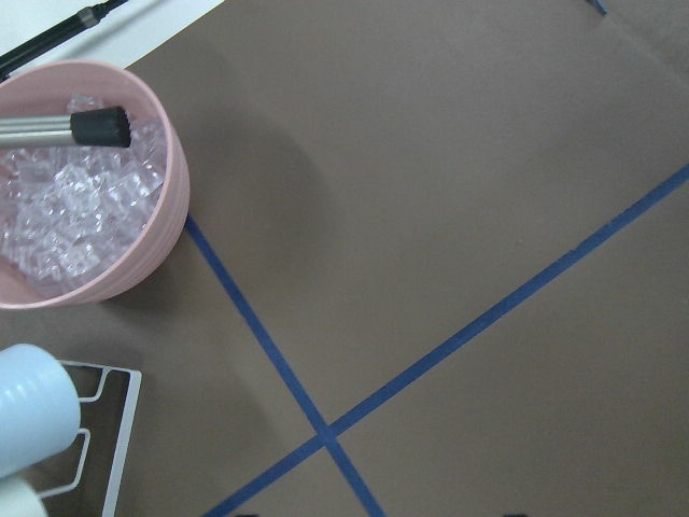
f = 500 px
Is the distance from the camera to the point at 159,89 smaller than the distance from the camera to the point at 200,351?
No.

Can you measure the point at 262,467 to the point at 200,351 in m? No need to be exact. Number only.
0.10

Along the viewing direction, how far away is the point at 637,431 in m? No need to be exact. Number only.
0.34

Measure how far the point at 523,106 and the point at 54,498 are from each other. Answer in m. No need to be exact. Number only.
0.49

